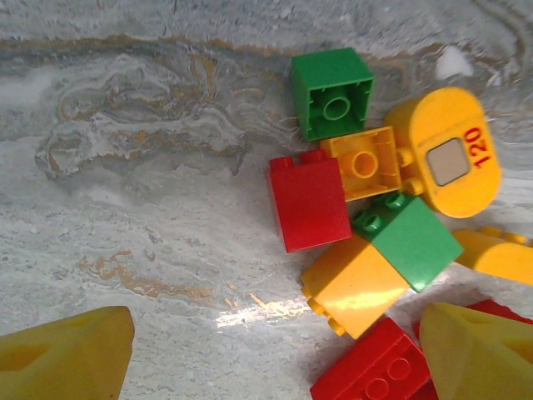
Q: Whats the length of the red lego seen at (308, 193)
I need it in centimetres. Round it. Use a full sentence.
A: The true length of the red lego seen at (308, 193), not its pixel size, is 4 centimetres.
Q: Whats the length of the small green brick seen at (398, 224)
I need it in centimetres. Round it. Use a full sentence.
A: The true length of the small green brick seen at (398, 224), not its pixel size, is 5 centimetres.
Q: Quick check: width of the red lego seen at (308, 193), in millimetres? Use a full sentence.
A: In reality, the red lego seen at (308, 193) is 32 millimetres wide.
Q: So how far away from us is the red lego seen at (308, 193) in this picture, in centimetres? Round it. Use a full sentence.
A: From the lens, the red lego seen at (308, 193) is about 15 centimetres away.
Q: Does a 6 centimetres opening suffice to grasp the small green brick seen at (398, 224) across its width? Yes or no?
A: yes
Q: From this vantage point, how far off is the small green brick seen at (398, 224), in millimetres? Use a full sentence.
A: The camera sees the small green brick seen at (398, 224) at a depth of 154 millimetres.
